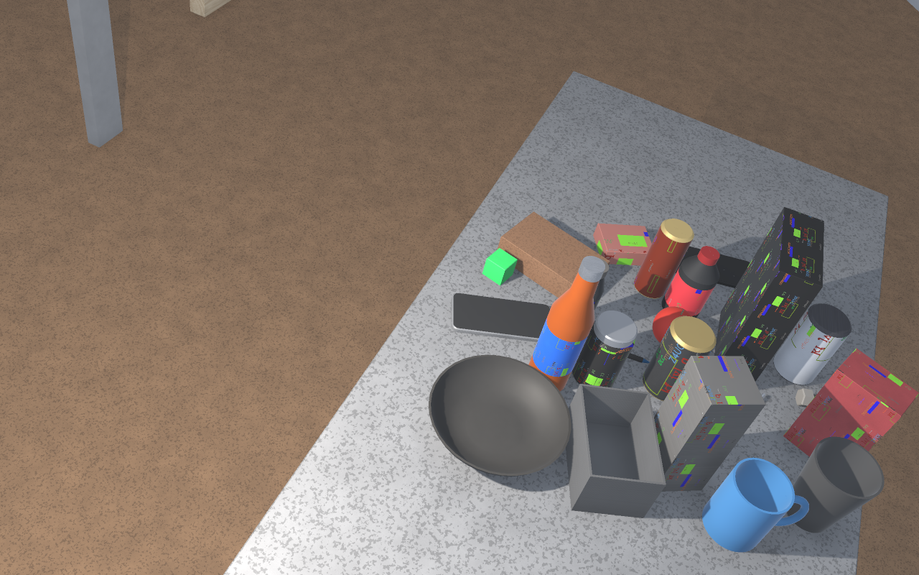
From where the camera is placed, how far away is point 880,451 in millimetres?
2351

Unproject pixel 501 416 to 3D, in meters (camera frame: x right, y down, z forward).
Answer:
(0.057, 0.175, 1.161)

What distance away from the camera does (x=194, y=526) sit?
6.019 ft

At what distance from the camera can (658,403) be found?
48.59 inches

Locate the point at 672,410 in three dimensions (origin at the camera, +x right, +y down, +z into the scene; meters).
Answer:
(0.269, 0.155, 1.079)

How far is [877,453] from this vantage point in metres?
2.34

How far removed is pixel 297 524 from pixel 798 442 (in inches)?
28.02

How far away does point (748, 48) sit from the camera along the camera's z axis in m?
3.88

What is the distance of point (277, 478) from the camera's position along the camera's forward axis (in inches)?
76.78

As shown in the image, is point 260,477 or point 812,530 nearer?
point 812,530

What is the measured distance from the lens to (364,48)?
327.1 cm

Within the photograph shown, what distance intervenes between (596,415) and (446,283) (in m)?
0.32

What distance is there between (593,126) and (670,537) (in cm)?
88.8

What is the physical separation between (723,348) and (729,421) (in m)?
0.28

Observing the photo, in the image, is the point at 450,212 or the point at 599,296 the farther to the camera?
the point at 450,212

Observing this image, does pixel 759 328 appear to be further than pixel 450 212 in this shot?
No

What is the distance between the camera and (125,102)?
277.8 centimetres
